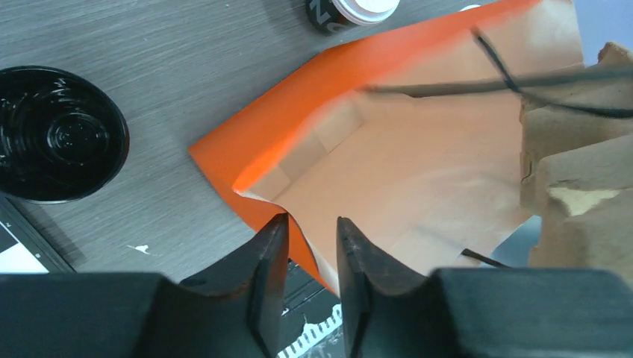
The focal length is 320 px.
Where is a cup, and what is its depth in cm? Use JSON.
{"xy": [64, 137], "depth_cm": 28.5}
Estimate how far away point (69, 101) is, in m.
0.262
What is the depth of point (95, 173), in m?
0.265
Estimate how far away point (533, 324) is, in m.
0.031
